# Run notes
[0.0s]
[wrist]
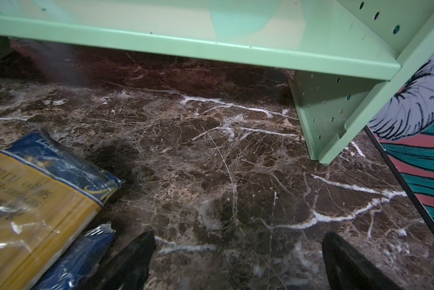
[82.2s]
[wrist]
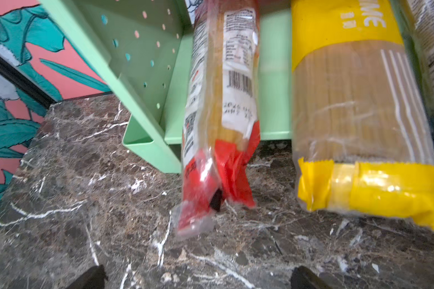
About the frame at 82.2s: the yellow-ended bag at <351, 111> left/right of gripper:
Right.
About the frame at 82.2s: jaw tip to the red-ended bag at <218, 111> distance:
0.102m.
